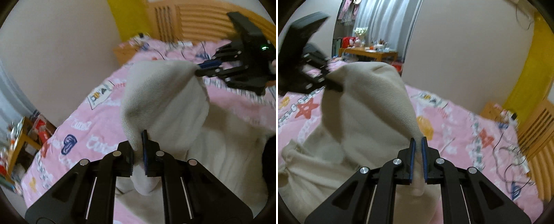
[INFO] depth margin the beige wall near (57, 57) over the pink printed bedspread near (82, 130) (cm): 34.9
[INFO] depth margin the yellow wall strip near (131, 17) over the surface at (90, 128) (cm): 51.7
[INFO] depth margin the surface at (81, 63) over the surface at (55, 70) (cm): 21.6
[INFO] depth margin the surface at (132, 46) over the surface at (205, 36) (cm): 33.1
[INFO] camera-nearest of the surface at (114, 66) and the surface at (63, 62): surface at (63, 62)
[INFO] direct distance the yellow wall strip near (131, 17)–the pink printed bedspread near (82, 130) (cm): 132.4
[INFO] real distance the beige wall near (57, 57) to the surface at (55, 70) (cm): 15.3
